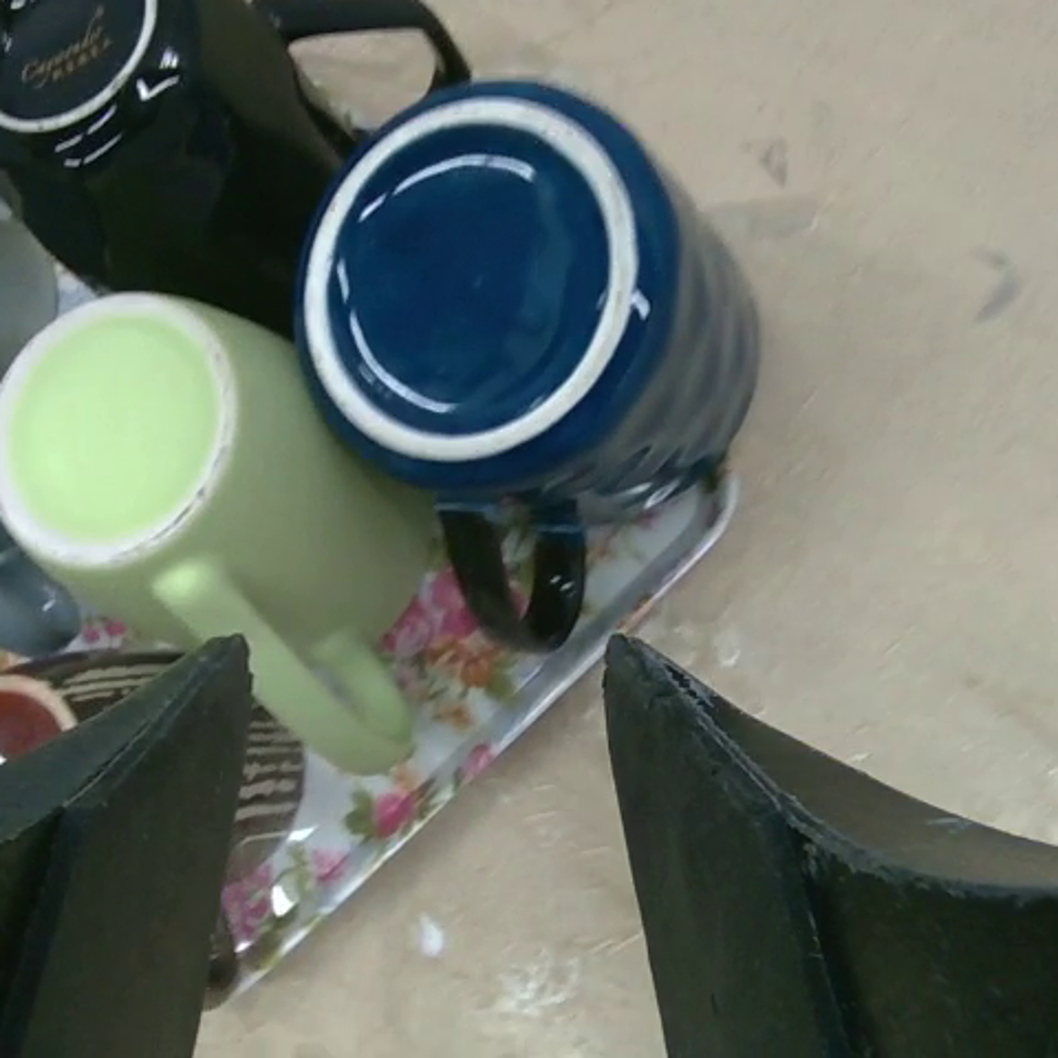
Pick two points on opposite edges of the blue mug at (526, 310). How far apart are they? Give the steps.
Actual span ≈ 7.8 cm
Opposite edges: (520, 495), (535, 83)
Span in pixels = √((535 − 520)² + (495 − 83)²) = 412 px
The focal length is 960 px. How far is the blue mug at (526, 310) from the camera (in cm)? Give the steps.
Distance from the camera = focal length × actual span ÷ span in pixels = 960 × 7.8 ÷ 412 = 18.2 cm
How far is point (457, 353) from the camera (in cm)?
18.6
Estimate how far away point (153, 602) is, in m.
0.191
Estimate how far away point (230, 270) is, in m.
0.231
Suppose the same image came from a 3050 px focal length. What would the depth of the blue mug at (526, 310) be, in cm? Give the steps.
Distance from the camera = focal length × actual span ÷ span in pixels = 3050 × 7.8 ÷ 412 = 57.7 cm
